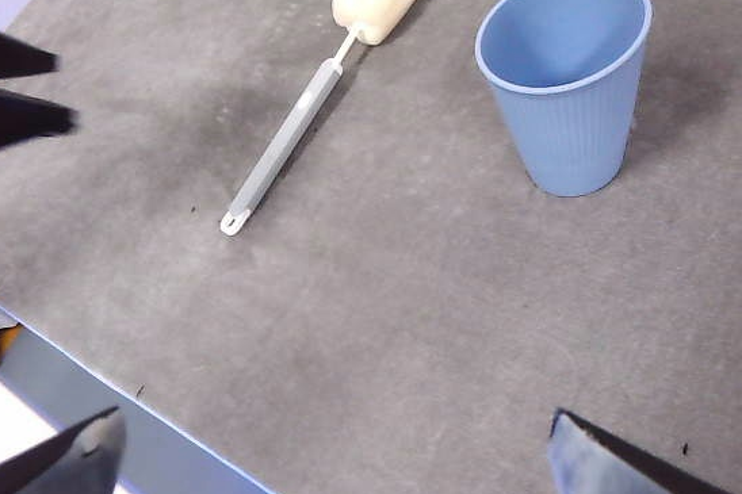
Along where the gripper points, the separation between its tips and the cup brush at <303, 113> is 39.7 cm.
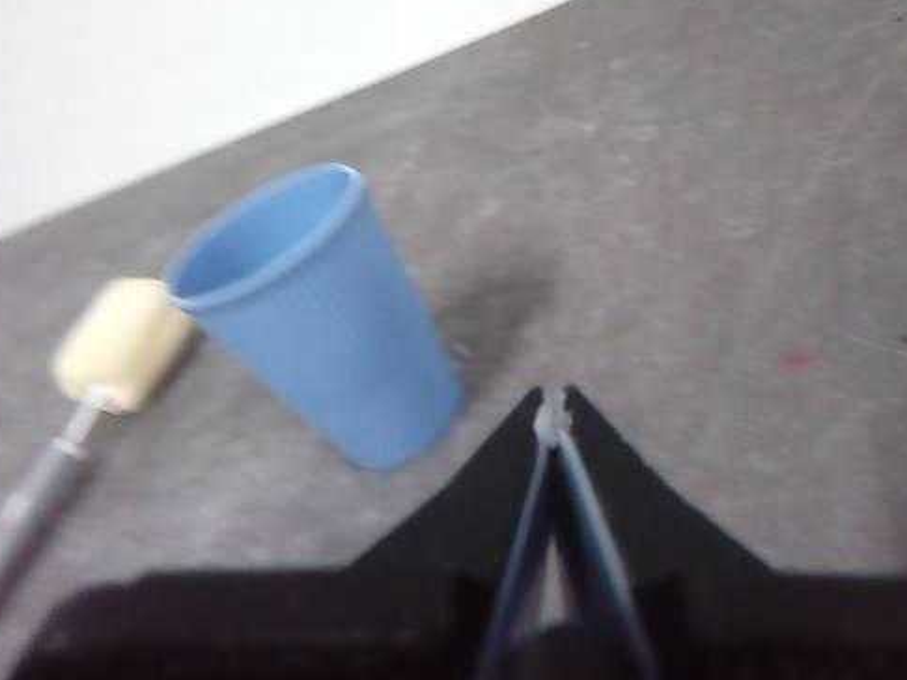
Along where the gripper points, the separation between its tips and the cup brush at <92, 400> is 29.7 cm.
